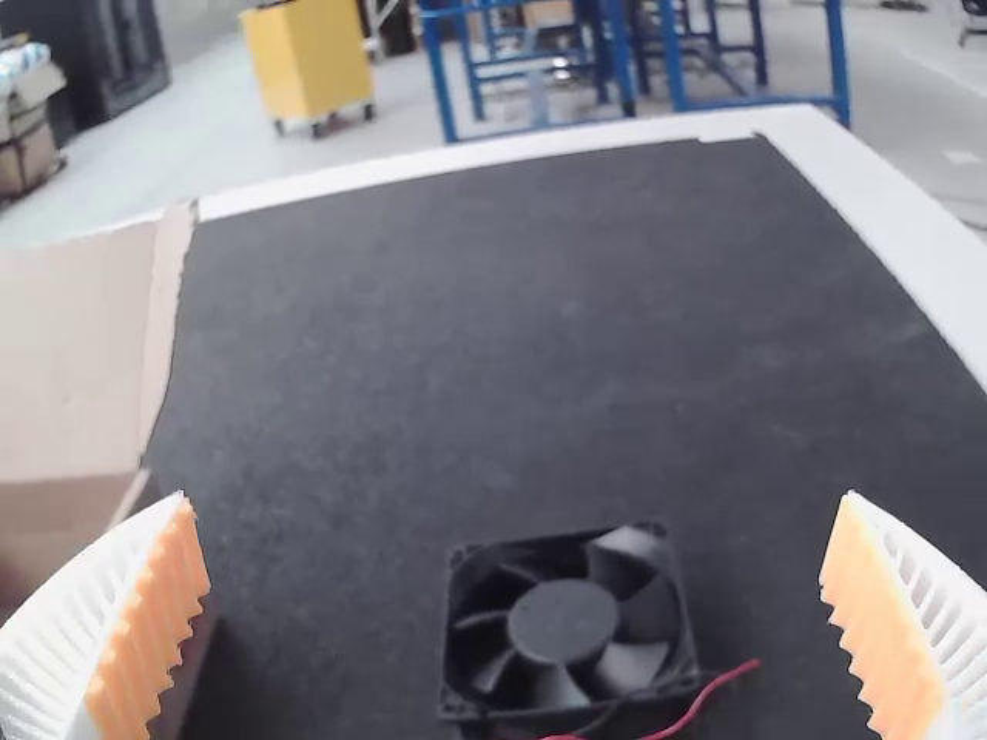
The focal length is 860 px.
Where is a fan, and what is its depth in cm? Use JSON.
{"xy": [566, 625], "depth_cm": 30.6}
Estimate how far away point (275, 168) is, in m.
3.63
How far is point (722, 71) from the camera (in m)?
3.57
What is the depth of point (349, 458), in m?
0.48
